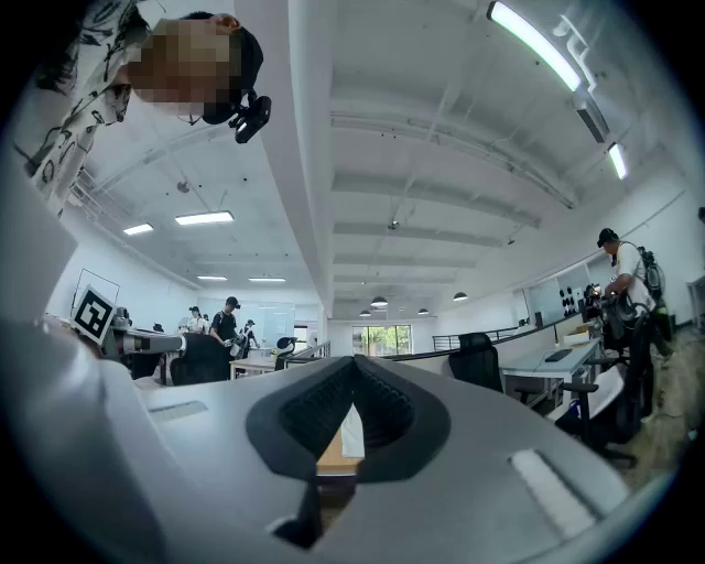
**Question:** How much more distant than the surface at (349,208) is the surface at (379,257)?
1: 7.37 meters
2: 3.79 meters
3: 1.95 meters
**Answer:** 3

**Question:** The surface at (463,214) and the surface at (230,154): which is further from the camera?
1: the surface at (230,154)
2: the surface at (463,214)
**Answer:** 2

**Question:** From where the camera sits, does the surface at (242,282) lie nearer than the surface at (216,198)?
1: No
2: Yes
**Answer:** 1

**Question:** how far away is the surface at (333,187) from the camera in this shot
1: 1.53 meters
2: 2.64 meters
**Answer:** 2

